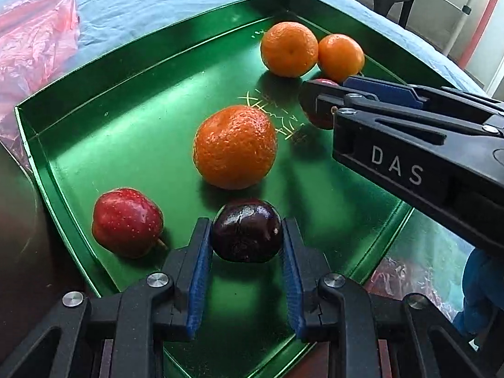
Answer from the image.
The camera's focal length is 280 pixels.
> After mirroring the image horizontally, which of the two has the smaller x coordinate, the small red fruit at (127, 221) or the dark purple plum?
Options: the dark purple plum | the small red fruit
the dark purple plum
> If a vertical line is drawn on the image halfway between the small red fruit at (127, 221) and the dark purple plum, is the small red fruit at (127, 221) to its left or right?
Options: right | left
left
